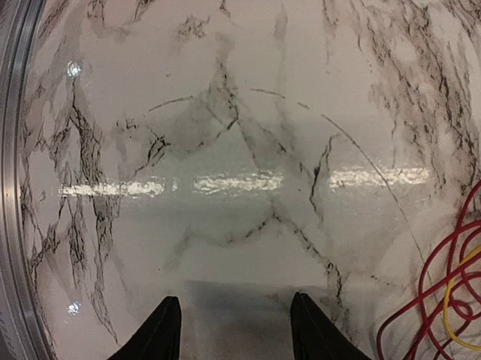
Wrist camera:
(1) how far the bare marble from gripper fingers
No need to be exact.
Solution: 6 cm
